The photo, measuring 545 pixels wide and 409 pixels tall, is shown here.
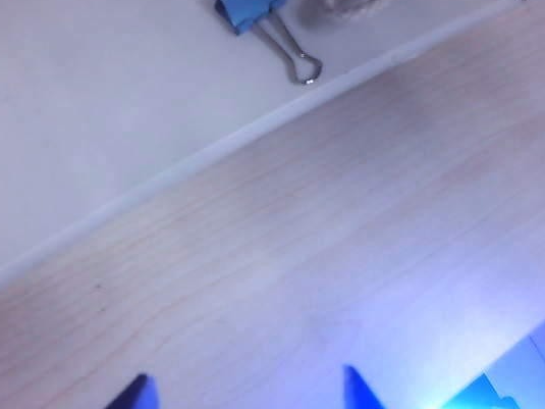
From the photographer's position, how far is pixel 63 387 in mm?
210

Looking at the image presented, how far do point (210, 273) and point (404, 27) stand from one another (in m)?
0.146

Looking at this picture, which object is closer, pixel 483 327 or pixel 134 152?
pixel 134 152

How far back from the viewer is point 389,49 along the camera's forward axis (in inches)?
7.85

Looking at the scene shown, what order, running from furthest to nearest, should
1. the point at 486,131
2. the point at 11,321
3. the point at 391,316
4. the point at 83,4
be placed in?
the point at 486,131
the point at 391,316
the point at 11,321
the point at 83,4

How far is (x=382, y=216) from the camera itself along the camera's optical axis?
24.7 centimetres

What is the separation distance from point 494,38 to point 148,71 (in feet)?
0.703

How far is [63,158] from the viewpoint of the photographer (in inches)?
6.75

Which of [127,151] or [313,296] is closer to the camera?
[127,151]

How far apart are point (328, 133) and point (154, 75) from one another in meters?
0.104

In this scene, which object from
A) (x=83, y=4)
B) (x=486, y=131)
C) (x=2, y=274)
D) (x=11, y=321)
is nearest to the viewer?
(x=2, y=274)

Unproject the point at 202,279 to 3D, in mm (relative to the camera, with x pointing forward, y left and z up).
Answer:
(227, 34, -37)

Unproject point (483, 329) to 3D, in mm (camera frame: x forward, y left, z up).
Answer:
(243, -112, -67)

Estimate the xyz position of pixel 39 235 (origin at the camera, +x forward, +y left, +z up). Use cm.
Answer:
(16.5, 8.1, -1.1)

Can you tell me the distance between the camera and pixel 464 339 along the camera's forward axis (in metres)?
0.241

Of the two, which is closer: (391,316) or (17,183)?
(17,183)

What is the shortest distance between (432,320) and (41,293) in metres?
0.191

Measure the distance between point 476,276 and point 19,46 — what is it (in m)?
0.238

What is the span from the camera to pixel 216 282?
228 millimetres

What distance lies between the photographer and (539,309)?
25.0 cm

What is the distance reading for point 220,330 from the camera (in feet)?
0.735

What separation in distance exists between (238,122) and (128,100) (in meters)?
0.042

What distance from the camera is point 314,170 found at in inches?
9.71
